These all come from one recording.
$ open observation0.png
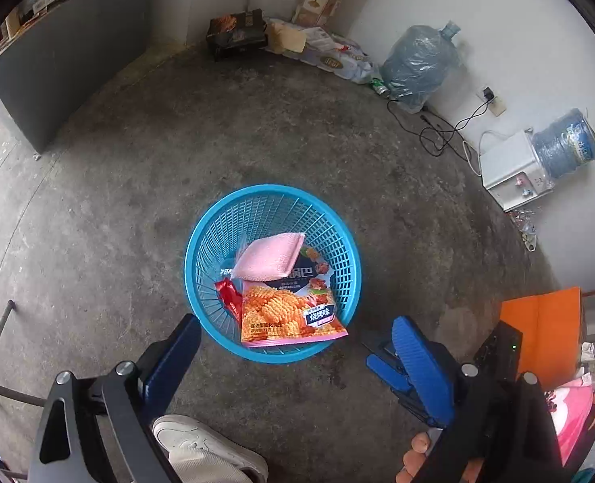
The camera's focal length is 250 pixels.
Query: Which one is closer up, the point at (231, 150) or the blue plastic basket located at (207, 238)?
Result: the blue plastic basket located at (207, 238)
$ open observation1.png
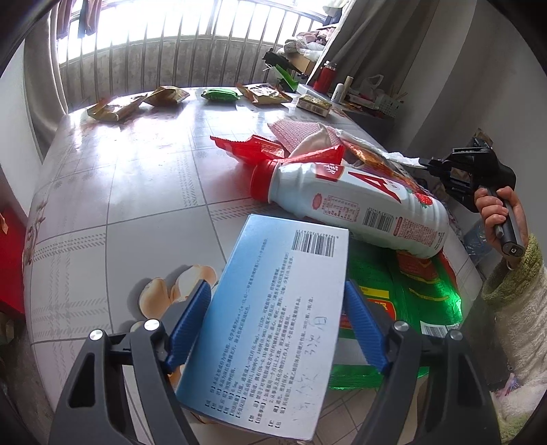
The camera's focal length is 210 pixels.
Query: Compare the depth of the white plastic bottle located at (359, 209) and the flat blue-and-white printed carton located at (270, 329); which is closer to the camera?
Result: the flat blue-and-white printed carton
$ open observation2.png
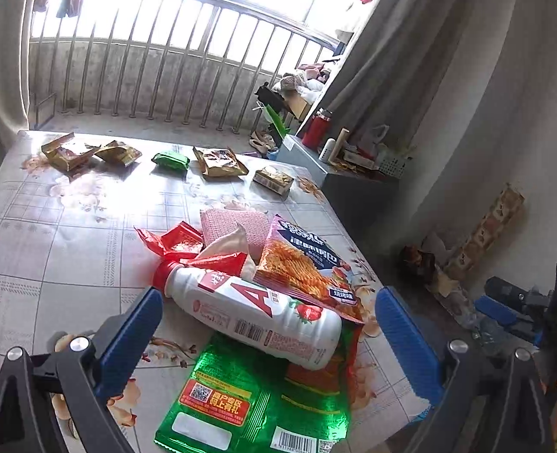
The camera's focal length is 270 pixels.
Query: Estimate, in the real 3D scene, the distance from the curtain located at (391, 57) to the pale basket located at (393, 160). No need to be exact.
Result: 21 inches
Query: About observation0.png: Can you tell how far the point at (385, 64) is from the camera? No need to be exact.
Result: 33 inches
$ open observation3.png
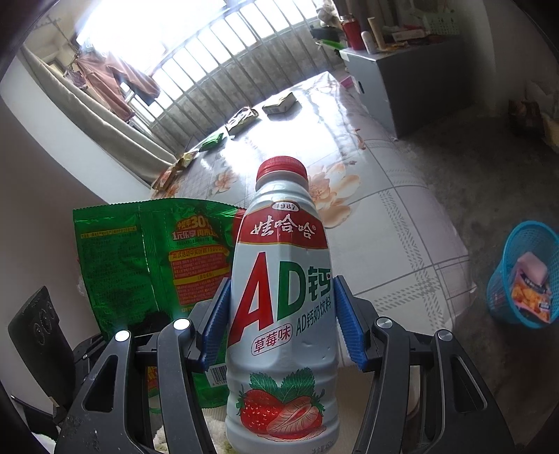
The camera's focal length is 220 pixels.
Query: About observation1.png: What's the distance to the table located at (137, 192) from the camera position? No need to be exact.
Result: 7 inches
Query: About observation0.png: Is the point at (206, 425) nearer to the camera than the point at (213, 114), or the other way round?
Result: the point at (206, 425)
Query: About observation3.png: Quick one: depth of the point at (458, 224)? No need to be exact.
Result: 21 inches
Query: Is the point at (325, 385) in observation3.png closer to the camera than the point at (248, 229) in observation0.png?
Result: yes
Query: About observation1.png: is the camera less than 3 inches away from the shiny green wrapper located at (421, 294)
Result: no
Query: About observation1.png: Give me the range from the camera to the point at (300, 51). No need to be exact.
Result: 42 inches
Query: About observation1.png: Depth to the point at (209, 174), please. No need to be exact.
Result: 9 inches
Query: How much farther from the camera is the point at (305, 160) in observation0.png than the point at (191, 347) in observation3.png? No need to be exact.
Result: 23 inches
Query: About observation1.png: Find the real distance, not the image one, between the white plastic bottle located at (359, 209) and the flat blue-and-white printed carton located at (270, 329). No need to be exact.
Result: 5 inches
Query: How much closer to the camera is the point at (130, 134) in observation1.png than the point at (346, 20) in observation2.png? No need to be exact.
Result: 51 inches
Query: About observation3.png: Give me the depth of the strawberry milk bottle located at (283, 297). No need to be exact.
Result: 4 inches
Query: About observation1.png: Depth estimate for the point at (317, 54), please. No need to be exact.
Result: 38 inches
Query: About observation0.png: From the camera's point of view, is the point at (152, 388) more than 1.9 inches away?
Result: yes
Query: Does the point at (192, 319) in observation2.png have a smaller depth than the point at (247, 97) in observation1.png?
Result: yes
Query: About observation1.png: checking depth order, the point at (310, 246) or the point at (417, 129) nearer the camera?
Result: the point at (310, 246)
